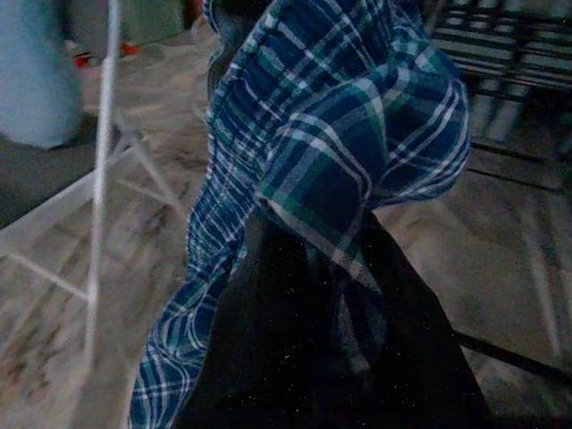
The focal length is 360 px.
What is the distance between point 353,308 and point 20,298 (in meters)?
1.10

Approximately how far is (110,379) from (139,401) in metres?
0.77

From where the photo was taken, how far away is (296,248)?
6.4 cm

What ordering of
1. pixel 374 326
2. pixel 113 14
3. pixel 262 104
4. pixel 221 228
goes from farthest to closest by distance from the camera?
pixel 113 14 → pixel 221 228 → pixel 262 104 → pixel 374 326

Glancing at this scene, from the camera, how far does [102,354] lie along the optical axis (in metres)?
0.81

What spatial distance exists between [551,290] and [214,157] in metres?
1.05

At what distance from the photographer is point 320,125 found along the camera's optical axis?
6.3 centimetres

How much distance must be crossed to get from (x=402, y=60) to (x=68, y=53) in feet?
2.31

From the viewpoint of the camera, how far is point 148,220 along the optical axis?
1078 millimetres

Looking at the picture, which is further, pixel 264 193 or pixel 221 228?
pixel 221 228

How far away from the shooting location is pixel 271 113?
9.4 centimetres

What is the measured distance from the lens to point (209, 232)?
13.3 centimetres

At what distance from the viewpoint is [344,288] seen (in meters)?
0.06

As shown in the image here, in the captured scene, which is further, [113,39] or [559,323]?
[559,323]

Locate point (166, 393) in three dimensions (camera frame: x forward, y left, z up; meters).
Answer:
(0.127, 0.042, -0.065)

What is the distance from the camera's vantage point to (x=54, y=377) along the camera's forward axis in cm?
78.0

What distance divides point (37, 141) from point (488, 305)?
1.03m

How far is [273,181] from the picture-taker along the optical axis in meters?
0.06

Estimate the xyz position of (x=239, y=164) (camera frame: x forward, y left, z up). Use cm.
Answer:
(11.1, 1.4, 1.5)

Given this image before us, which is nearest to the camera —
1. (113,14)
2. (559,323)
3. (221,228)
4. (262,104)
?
(262,104)

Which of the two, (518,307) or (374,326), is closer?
(374,326)

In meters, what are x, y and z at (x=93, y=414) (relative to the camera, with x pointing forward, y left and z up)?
(0.732, 0.391, -0.413)

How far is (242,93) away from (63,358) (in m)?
0.93
